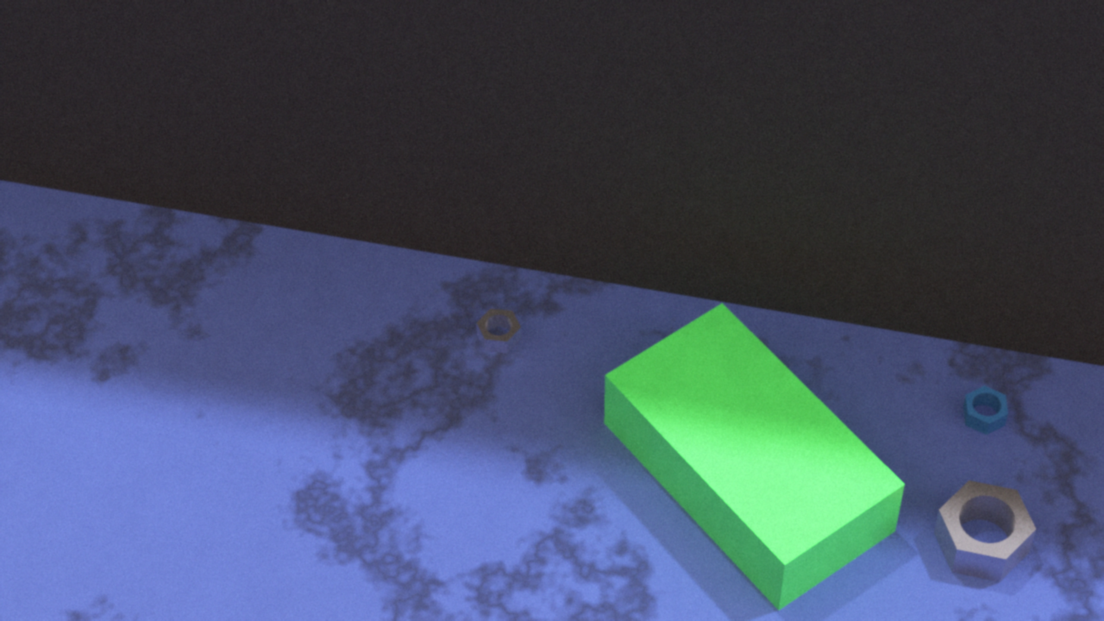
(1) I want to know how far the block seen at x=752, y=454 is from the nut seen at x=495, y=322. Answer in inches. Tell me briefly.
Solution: It's about 3.2 inches.
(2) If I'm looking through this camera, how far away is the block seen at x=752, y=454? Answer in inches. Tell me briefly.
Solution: Looks like 21.7 inches.
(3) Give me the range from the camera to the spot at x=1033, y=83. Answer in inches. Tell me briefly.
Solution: About 20.4 inches.
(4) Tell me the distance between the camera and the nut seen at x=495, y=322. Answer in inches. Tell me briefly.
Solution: I'd estimate 23.5 inches.
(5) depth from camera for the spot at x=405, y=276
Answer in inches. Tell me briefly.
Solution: Depth: 23.9 inches.
